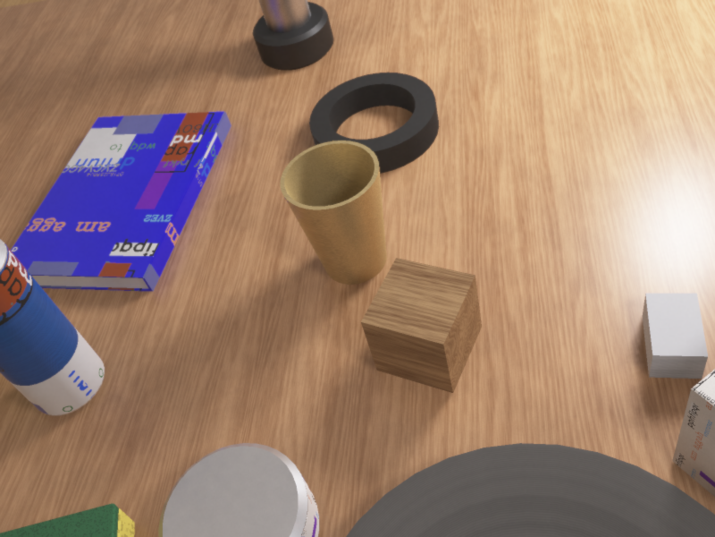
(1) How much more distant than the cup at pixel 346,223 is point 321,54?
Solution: around 25.8 cm
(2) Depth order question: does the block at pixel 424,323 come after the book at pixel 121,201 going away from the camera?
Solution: no
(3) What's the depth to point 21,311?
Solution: around 43.4 cm
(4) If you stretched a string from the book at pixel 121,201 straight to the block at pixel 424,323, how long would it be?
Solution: around 32.3 cm
